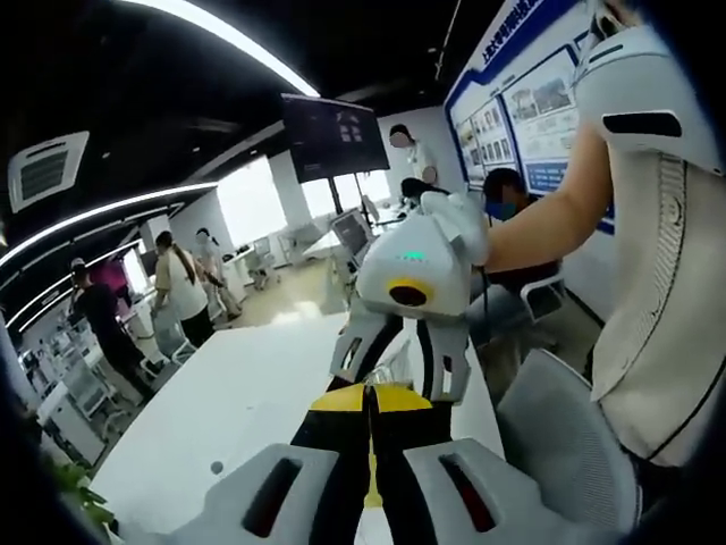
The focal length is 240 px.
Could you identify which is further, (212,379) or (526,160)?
(526,160)

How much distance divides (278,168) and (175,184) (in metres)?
2.373

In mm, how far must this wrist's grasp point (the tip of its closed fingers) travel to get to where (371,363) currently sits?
60

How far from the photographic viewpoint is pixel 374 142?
1057mm

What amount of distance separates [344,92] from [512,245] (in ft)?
12.925

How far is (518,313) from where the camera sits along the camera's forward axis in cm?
97.8

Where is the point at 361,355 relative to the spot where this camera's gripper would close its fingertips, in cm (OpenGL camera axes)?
(-0.2, -1.2, -4.7)

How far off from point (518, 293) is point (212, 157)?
5.142m

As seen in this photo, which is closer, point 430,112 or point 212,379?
point 212,379

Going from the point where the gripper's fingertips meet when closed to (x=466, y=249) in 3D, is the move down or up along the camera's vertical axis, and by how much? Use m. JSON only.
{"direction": "up", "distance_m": 0.065}

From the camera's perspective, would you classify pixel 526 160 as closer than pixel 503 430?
No

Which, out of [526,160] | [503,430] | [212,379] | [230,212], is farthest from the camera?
[230,212]

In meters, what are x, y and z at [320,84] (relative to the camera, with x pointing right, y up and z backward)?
(-0.665, 2.650, -2.581)

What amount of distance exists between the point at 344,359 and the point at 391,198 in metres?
4.663

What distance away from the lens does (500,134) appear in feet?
6.578

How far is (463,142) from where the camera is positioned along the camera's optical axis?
3434 millimetres

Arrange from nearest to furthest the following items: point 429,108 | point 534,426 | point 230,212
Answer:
1. point 534,426
2. point 429,108
3. point 230,212

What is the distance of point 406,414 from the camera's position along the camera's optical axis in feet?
0.256

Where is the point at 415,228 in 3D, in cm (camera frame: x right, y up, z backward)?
(2.9, 2.6, -13.9)

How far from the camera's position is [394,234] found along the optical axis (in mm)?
140

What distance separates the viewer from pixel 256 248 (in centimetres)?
454.5

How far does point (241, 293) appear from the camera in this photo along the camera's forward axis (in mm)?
4122

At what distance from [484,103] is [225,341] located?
10.642ft

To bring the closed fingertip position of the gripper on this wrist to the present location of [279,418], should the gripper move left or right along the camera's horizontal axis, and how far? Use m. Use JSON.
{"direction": "left", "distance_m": 0.214}

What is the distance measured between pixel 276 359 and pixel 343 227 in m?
0.584

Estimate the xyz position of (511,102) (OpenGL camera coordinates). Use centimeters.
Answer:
(132.1, 156.0, -149.5)

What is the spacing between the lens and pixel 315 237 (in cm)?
482.1
